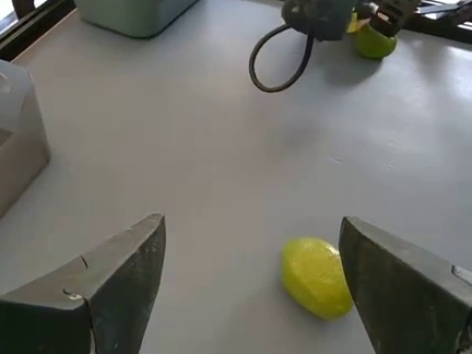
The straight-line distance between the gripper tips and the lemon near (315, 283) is 5.6 inches.
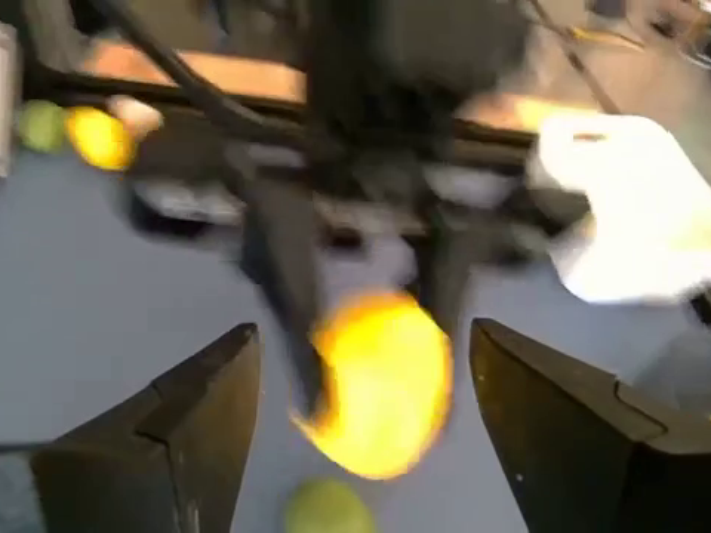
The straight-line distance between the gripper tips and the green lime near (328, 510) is 8.3 inches.
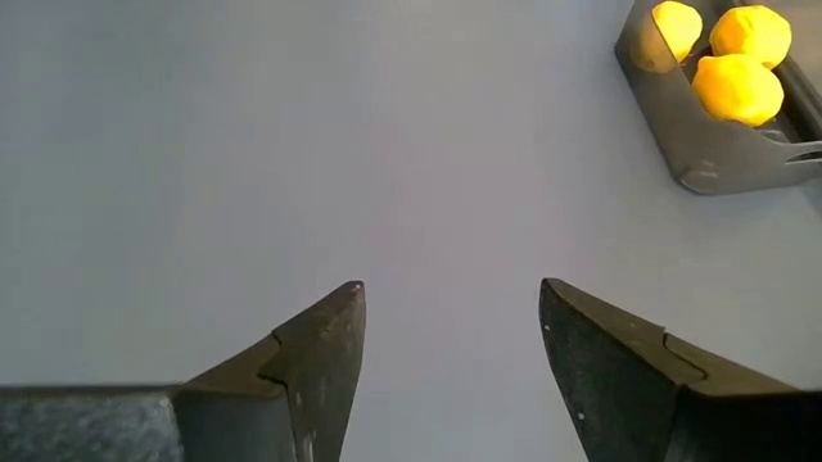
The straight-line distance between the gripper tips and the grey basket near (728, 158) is 11.8 inches.
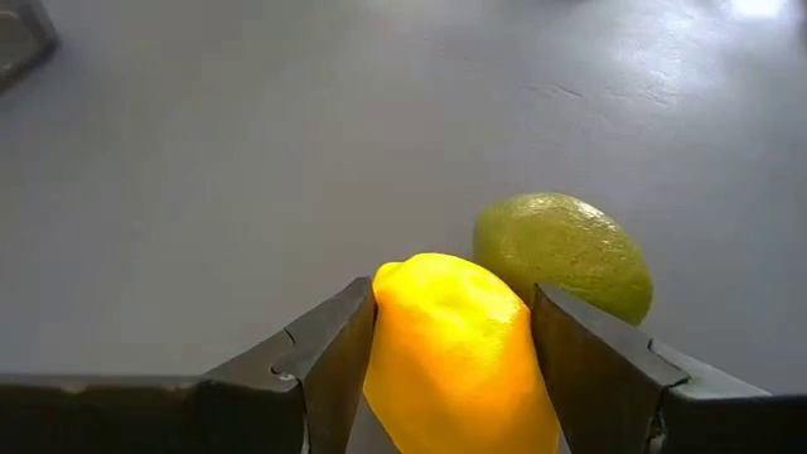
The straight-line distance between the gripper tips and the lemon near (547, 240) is 1.4 inches.
